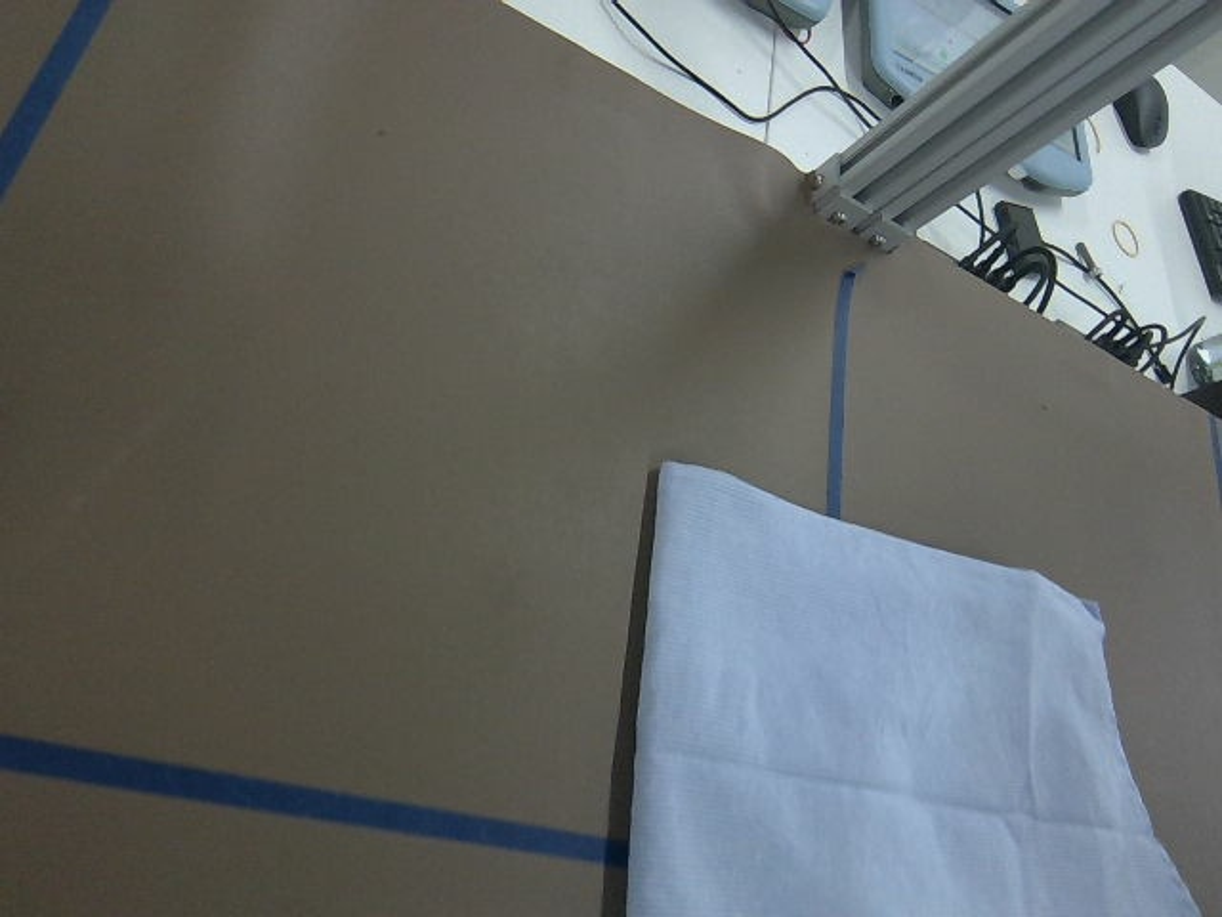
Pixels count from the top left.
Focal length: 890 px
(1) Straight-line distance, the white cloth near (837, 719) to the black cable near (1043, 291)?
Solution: roughly 0.426 metres
